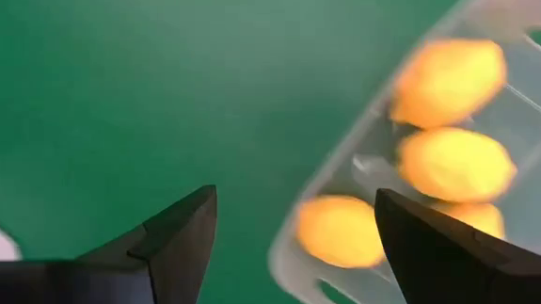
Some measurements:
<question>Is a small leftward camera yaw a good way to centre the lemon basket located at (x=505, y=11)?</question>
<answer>no</answer>
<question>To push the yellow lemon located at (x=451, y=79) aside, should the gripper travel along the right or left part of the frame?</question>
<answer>right</answer>
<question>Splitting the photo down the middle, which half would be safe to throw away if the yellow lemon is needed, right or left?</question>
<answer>left</answer>
